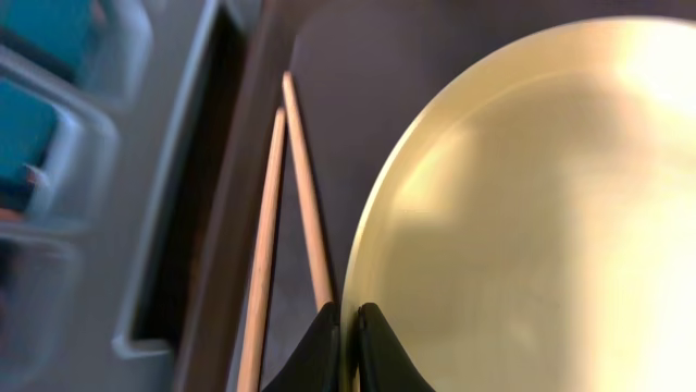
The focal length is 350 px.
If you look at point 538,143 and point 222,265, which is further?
point 222,265

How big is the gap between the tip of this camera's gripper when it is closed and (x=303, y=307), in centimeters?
5.3

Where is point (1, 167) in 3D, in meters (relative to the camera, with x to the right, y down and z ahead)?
(-0.156, -0.013, 0.156)

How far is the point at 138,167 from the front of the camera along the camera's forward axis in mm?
124

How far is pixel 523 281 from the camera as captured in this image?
12.1 cm

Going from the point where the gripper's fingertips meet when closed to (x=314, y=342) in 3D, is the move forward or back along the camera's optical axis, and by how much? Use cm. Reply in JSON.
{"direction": "back", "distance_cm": 2.5}

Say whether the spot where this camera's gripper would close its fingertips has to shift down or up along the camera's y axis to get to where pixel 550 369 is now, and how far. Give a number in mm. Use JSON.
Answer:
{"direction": "down", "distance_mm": 22}

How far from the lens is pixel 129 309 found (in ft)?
0.407

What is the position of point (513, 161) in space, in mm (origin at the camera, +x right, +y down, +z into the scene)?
(60, -13, 130)

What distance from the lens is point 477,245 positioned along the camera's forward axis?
0.122 meters

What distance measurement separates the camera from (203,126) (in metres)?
0.157

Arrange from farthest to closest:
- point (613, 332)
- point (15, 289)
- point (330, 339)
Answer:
point (613, 332) → point (15, 289) → point (330, 339)

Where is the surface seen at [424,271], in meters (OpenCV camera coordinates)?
(0.024, 0.025, 0.116)

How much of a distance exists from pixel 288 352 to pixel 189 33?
13.4cm

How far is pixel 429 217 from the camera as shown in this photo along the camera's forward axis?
121mm

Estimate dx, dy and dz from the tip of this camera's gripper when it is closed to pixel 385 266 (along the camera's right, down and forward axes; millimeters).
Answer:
(12, -11, 18)

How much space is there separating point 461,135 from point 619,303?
0.256 ft

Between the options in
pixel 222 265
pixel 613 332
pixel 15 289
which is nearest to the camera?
pixel 15 289

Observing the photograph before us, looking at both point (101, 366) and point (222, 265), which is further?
point (222, 265)

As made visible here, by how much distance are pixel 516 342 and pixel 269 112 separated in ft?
0.456

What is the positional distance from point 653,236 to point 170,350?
0.609ft

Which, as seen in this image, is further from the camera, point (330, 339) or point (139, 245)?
point (139, 245)

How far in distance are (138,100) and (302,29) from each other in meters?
0.091

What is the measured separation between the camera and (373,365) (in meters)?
0.062

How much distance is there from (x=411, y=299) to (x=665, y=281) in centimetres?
8.7

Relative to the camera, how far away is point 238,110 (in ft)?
0.541

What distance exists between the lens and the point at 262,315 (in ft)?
0.473
